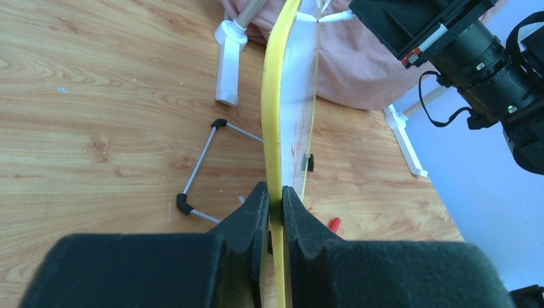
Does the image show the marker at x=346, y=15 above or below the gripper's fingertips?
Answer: Above
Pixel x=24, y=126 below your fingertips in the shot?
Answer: No
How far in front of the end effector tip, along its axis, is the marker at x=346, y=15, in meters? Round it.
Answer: Roughly 0.24 m
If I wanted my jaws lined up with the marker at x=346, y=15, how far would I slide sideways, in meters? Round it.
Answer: Right by 0.08 m
